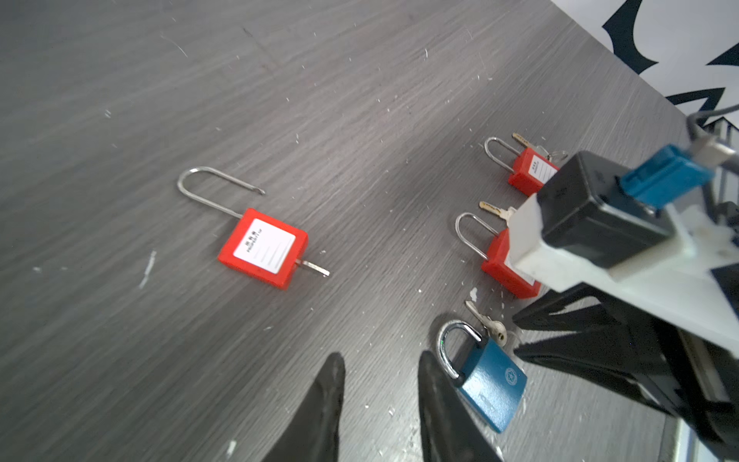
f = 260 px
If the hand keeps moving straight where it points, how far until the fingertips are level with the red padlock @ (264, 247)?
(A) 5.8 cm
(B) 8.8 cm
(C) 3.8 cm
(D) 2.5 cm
(B) 8.8 cm
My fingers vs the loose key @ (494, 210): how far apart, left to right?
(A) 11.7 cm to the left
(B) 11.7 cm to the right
(B) 11.7 cm to the right
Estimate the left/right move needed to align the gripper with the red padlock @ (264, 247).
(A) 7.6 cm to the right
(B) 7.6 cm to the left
(B) 7.6 cm to the left
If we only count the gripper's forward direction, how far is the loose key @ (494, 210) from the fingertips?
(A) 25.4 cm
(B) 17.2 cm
(B) 17.2 cm
